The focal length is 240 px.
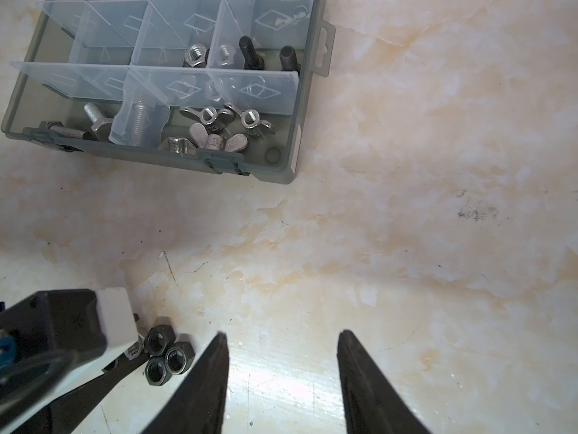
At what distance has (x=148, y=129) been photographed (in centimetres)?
22.5

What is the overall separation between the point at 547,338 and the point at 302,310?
0.542 ft

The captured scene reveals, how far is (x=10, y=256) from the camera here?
0.888 ft

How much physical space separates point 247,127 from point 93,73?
152mm

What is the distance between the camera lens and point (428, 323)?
7.27 inches

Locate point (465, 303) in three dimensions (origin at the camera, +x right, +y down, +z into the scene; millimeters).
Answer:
(127, 58, 182)

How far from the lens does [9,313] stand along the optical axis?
11.0 centimetres

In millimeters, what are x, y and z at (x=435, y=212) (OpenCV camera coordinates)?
(114, -3, 193)

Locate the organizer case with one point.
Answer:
(275,176)

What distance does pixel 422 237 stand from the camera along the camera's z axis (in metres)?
0.193

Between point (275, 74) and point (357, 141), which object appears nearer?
point (275, 74)

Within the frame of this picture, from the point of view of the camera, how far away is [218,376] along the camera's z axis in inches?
3.25

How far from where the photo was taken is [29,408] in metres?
0.107

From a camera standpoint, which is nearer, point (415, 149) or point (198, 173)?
point (415, 149)

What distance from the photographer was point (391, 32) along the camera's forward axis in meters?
0.218

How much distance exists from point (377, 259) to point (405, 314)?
42 mm

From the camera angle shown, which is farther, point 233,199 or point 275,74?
point 233,199

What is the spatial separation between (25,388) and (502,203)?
293 mm
